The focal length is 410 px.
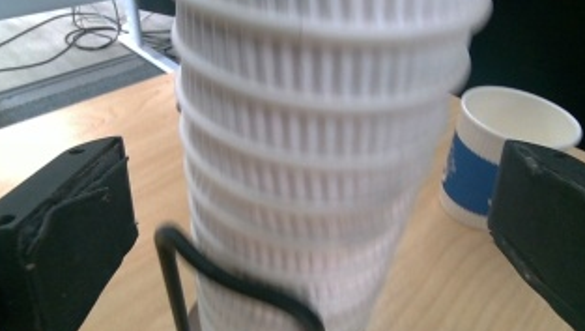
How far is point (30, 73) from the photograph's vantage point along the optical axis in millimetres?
1652

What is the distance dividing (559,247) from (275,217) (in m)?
0.06

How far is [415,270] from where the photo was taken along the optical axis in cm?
29.0

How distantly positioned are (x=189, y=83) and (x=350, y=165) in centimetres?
4.3

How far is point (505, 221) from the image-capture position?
8.4 cm

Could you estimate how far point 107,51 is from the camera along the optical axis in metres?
1.86

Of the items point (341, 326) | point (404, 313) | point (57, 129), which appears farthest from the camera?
point (57, 129)

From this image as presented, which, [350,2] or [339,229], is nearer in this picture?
[350,2]

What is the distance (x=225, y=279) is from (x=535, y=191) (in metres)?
0.09

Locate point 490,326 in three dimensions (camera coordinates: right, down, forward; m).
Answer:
(0.127, 0.103, 0.261)

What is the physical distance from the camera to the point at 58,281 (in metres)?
0.07

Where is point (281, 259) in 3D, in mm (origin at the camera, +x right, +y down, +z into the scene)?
(-3, 27, 116)

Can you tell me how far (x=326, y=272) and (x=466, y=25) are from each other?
0.248 feet

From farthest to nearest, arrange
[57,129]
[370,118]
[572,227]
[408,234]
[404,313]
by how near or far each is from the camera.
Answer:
[57,129] → [408,234] → [404,313] → [370,118] → [572,227]

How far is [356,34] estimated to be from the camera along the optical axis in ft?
0.25

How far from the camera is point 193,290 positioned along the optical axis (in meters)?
0.26

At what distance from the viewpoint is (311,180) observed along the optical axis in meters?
0.10

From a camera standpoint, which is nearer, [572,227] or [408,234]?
[572,227]

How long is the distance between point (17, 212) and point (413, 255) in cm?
27.8

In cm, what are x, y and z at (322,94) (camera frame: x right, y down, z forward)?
(0.6, -1.5, 8.4)

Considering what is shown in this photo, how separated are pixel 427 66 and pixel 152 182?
11.39 inches

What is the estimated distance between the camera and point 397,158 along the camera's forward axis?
0.10 metres

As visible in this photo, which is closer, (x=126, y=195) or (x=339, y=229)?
(x=126, y=195)
